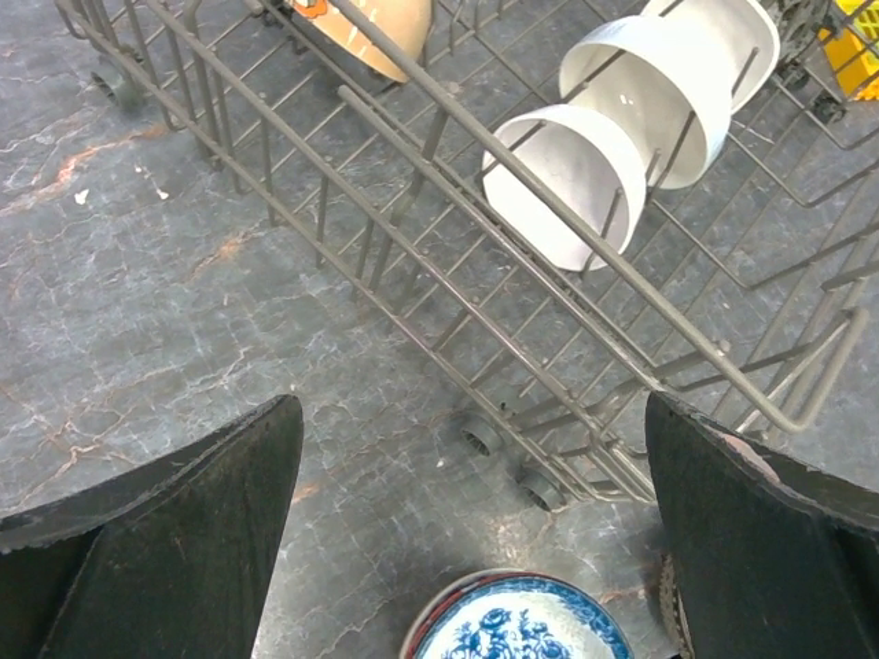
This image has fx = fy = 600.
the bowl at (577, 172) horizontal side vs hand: right
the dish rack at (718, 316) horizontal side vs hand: right
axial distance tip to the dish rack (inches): 9
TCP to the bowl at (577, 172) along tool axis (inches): 10
